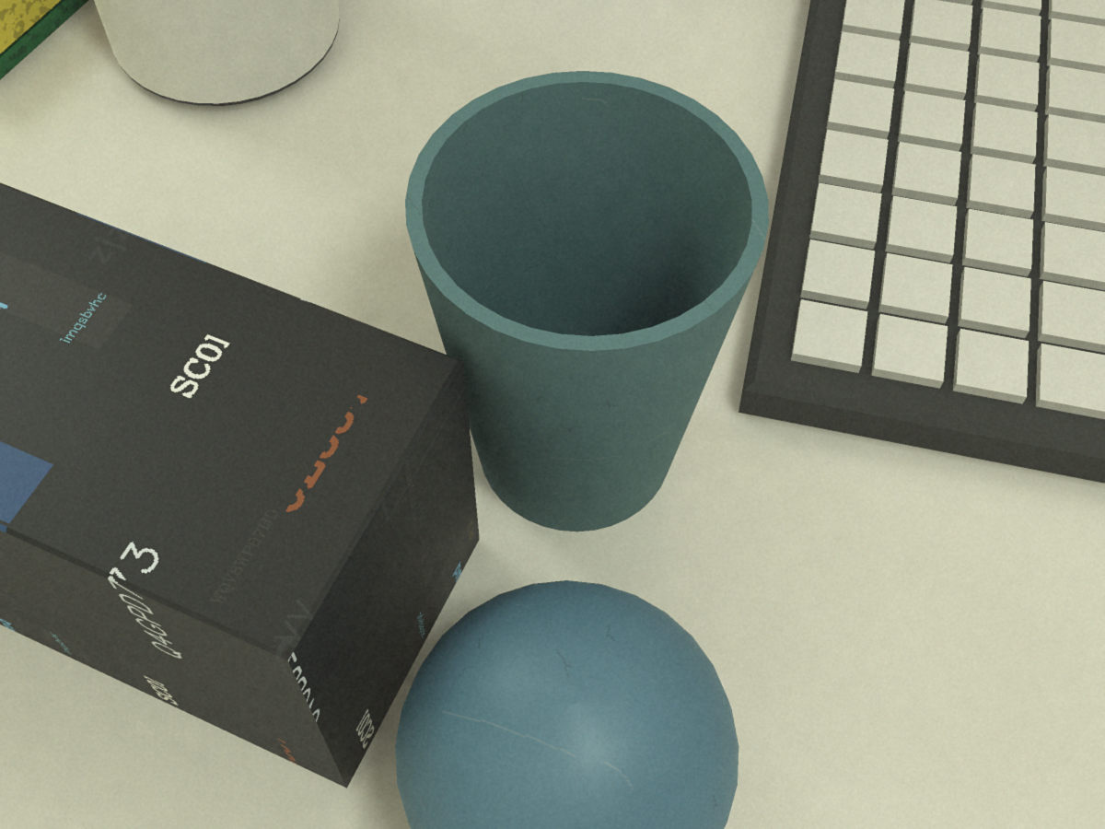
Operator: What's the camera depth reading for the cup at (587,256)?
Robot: The depth is 0.285 m.
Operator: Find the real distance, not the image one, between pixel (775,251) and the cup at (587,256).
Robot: It's about 0.061 m.
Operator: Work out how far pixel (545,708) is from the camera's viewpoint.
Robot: 0.210 m, roughly.
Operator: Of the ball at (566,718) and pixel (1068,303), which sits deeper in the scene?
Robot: I'd go with pixel (1068,303).
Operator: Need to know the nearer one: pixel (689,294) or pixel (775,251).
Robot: Pixel (689,294) is the nearer one.
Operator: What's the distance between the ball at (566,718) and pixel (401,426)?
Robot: About 0.057 m, straight-line.
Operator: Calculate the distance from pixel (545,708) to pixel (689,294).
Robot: Close to 0.101 m.
